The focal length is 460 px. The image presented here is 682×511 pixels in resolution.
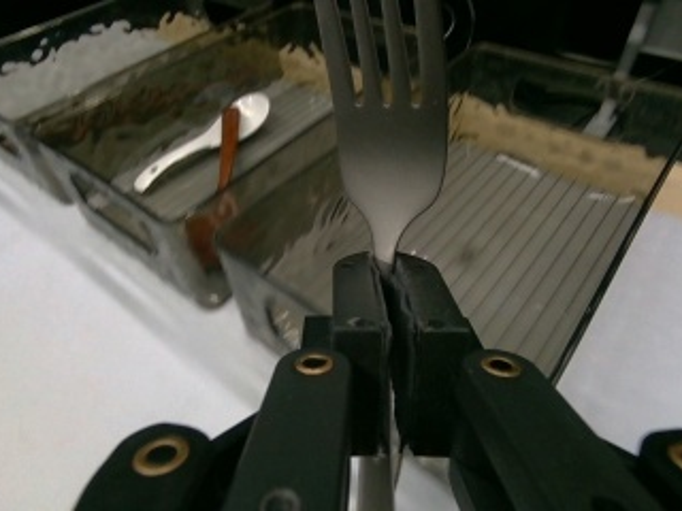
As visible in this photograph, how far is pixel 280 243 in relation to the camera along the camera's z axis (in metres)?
0.265

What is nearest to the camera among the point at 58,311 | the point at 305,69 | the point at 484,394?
the point at 484,394

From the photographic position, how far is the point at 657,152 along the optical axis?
29.9 cm

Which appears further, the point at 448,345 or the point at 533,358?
the point at 533,358

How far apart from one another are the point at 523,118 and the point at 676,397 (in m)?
0.209

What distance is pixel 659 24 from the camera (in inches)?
50.96

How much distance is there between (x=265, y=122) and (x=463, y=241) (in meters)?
0.221

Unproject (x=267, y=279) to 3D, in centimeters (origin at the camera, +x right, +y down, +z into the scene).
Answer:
(-3.1, 1.0, 19.8)

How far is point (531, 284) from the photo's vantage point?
0.283 metres

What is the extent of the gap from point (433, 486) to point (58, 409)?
19.8 cm

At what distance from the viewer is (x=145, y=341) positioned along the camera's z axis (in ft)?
0.892

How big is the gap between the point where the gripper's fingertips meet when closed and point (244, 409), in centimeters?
15.8

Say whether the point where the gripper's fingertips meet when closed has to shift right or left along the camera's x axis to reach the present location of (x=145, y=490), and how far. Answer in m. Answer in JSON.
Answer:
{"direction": "left", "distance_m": 0.028}

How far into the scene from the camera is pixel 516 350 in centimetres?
25.3

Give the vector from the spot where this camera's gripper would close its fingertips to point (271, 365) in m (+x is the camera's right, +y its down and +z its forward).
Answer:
(-0.046, 0.055, 0.145)

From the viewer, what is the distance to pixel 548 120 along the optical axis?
0.334 meters

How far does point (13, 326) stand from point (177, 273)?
11.5 centimetres

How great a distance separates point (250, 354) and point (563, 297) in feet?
0.611

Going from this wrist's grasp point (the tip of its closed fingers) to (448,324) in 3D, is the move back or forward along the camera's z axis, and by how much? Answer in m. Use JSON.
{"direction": "back", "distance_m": 0.038}

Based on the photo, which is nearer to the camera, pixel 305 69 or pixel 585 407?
pixel 585 407

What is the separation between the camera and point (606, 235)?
305 mm

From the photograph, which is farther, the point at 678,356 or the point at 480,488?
the point at 678,356

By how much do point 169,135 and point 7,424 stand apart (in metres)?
0.254

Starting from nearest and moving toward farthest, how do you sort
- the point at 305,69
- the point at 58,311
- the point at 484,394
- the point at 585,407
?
the point at 484,394, the point at 585,407, the point at 58,311, the point at 305,69

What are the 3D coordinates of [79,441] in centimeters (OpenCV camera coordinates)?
(-13.3, 9.5, 23.3)

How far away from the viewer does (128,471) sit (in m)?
0.053

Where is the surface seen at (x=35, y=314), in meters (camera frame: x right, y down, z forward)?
(-0.196, 0.037, 0.291)
